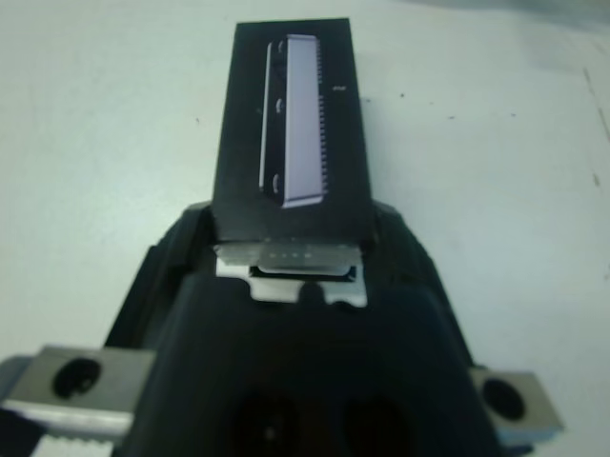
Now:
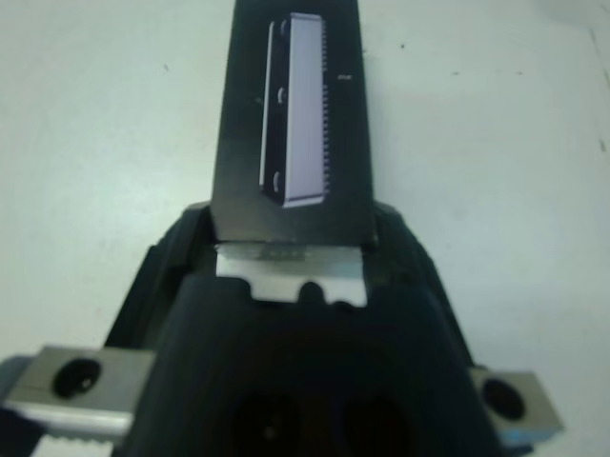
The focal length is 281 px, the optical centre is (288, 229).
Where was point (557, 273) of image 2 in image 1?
[550, 305]
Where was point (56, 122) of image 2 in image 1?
[106, 178]
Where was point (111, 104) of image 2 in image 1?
[151, 162]
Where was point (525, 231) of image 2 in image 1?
[518, 266]
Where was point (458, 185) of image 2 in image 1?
[453, 225]
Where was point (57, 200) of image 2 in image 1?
[107, 244]
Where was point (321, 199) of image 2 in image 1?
moved
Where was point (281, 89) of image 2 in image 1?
moved
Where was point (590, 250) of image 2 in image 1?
[582, 283]
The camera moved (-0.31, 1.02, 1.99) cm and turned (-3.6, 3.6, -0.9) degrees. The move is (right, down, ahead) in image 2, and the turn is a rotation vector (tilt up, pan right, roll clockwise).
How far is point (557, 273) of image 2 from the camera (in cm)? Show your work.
Same point in image 1: (550, 305)
Lens distortion: small
Corrected for the turn = (550, 305) rotated by (3.6, -3.6, 0.9) degrees = (514, 287)
Parallax in x = 514 - 557 = -43 px
Pixels from centre = 514 - 288 = 226 px
Depth = (focal length * move right - pixels from centre * move ahead) / parallax = (281 * (-0.31) - 226 * 1.99) / (-43) = (-87.11 - 449.74) / (-43) = -536.85 / (-43) = 12.5 cm
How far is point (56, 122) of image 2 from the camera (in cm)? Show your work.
Same point in image 1: (106, 178)
Lens distortion: small
Corrected for the turn = (106, 178) rotated by (3.6, -3.6, 0.9) degrees = (78, 154)
Parallax in y = 154 - 122 = 32 px
Pixels from centre = 154 - 229 = -75 px
Depth = (focal length * move down - pixels from centre * move ahead) / parallax = (281 * 1.02 - (-75) * 1.99) / 32 = (286.62 - (-149.25)) / 32 = 435.87 / 32 = 13.6 cm
